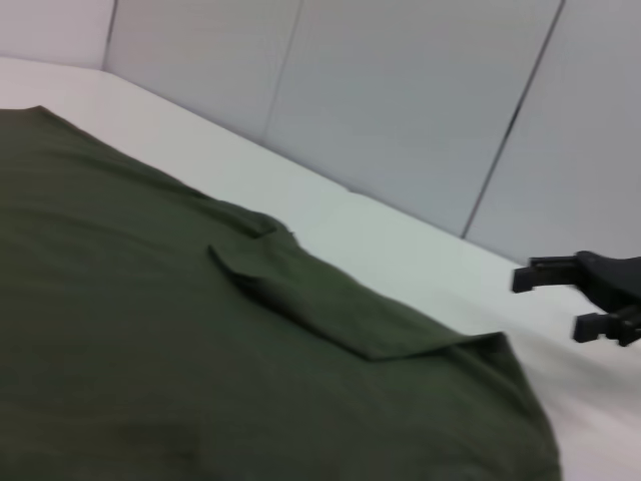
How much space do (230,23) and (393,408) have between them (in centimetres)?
81.7

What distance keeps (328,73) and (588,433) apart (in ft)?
2.21

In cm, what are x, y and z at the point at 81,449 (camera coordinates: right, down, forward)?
(-10.8, 9.5, 28.6)

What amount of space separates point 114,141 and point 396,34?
1.413 feet

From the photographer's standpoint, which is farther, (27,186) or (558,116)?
(558,116)

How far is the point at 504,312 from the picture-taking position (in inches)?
25.95

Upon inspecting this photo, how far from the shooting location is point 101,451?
288 mm

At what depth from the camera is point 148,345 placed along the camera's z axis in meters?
0.39

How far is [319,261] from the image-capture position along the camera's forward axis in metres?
0.59

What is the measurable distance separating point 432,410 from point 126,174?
429mm

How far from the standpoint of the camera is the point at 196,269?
1.678 ft

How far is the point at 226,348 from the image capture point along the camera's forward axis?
0.41 m

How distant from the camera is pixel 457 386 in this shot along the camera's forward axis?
461mm

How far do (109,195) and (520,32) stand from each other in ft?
1.87

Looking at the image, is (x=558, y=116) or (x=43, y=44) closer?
(x=558, y=116)

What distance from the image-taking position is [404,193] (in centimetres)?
93.6

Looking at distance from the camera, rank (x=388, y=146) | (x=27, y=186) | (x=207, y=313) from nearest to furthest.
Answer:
(x=207, y=313) → (x=27, y=186) → (x=388, y=146)

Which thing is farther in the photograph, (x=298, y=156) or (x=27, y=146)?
(x=298, y=156)

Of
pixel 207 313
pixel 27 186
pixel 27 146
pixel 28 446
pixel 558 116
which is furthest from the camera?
pixel 558 116

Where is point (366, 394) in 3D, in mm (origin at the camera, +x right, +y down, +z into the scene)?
(35, 101, 414)

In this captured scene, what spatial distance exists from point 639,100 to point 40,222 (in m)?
0.69

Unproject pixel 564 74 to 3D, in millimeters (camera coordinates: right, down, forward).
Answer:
(324, -220, 797)

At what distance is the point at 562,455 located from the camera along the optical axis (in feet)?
1.40
